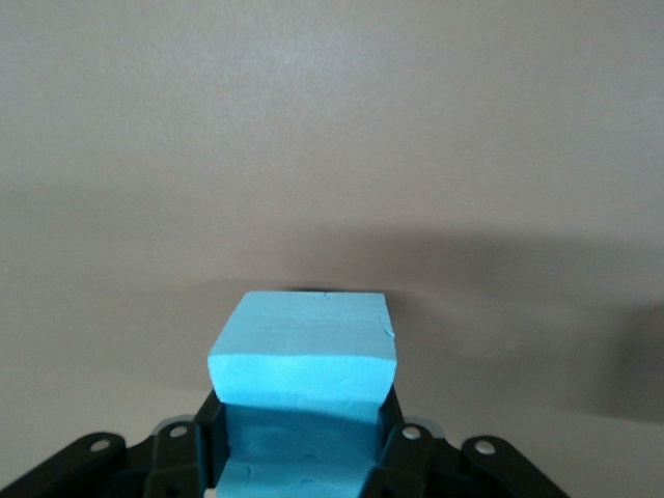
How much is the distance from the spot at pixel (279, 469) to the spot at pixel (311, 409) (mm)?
About 25 millimetres.
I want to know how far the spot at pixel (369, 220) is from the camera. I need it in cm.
About 21.0 centimetres.
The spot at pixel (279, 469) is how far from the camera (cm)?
About 13.5 centimetres.
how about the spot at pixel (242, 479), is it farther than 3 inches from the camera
Yes.
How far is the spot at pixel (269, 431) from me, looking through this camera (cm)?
About 13.2 centimetres.
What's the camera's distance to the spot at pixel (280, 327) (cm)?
About 14.6 centimetres.
